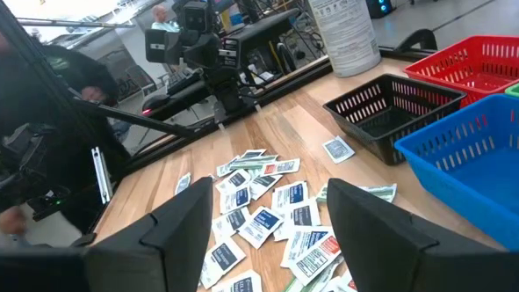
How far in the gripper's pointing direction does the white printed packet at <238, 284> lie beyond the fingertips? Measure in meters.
I'd say 0.121 m.
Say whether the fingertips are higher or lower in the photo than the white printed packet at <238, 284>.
The fingertips are higher in the photo.
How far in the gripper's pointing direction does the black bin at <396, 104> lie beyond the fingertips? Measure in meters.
I'd say 0.322 m.
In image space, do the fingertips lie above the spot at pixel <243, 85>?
No.
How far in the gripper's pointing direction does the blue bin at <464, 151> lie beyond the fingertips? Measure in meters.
I'd say 0.170 m.
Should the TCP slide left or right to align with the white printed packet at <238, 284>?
Left, judging by the image.
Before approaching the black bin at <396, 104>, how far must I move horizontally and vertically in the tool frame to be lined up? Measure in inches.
Go 8.6 in to the right and 1.7 in down.
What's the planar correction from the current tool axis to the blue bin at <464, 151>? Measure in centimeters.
To center the blue bin at <464, 151> on the tool axis, the gripper moves 21.5 cm to the right and 5.7 cm down.
